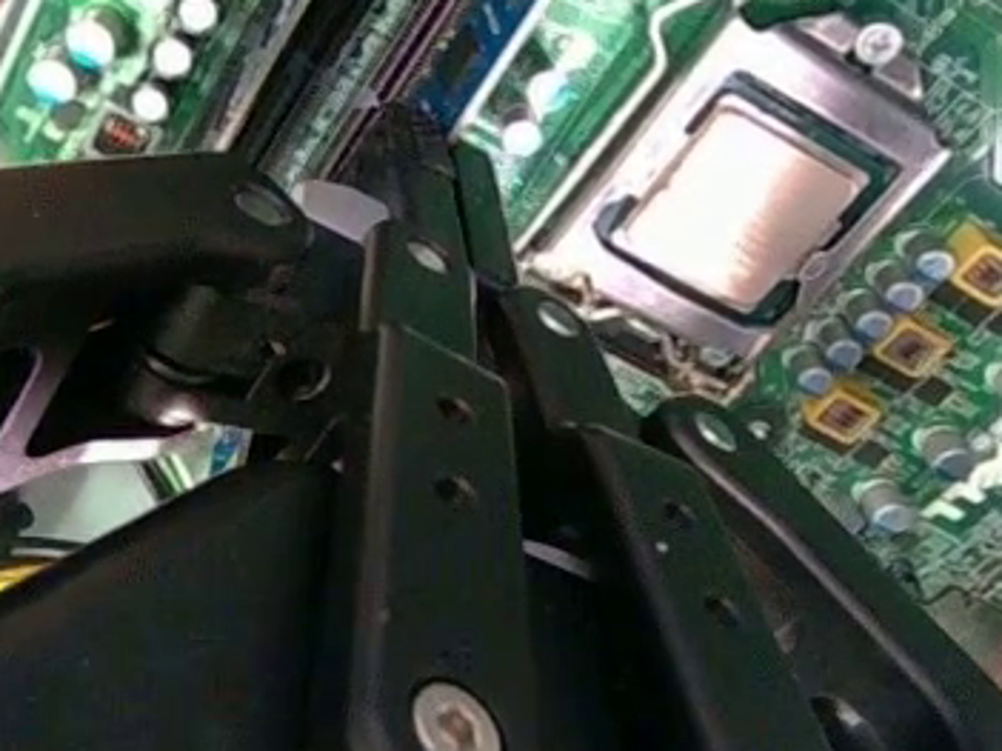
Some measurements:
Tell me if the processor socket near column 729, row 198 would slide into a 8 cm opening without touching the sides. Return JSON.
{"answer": true}
